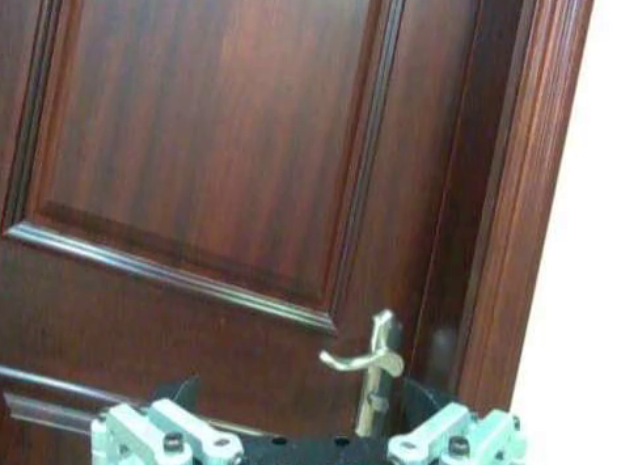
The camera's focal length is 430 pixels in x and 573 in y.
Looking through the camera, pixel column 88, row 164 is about 51.7 centimeters away.
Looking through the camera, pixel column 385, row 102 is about 61.2 centimeters away.
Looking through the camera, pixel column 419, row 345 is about 61.0 centimeters away.
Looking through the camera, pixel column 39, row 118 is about 50.2 centimeters away.
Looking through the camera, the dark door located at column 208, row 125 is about 55.4 centimeters away.
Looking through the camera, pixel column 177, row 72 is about 54.2 centimeters away.
